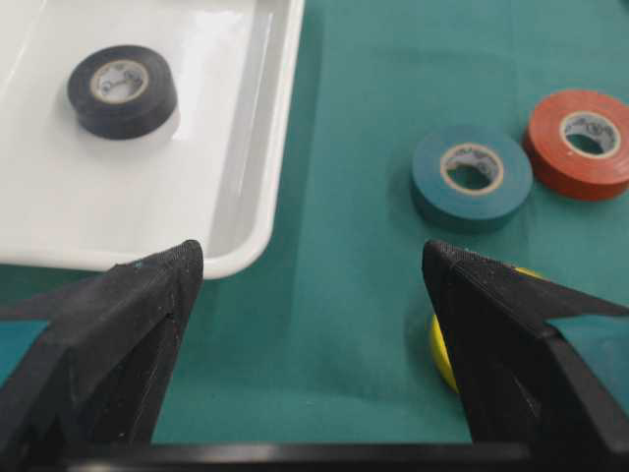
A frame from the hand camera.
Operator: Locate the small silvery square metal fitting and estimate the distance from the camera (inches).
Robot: I'd need a view that shows the small silvery square metal fitting, and this one doesn't.
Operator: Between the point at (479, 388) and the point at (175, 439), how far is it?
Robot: About 8.5 inches.
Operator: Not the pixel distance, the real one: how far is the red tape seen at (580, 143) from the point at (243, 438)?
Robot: About 10.9 inches.
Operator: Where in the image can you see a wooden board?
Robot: I don't see a wooden board.
